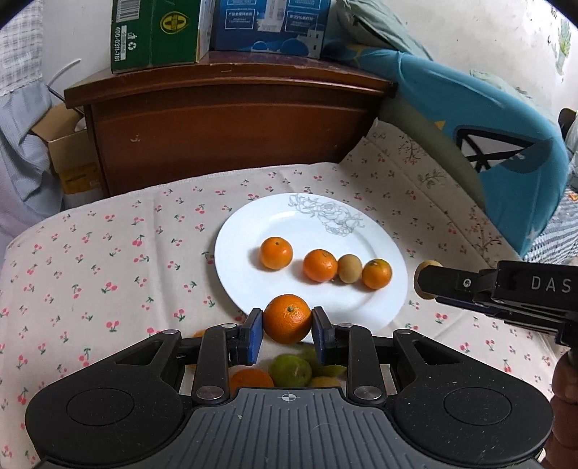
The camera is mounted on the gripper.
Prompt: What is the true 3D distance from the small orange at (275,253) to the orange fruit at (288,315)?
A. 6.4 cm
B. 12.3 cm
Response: B

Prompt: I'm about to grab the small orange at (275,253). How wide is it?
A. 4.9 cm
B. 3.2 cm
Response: B

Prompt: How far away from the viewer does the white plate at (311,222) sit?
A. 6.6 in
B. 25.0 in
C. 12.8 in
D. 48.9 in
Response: C

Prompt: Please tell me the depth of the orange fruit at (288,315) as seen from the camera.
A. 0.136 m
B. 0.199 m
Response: A

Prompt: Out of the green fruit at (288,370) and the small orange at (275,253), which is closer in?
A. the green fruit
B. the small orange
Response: A

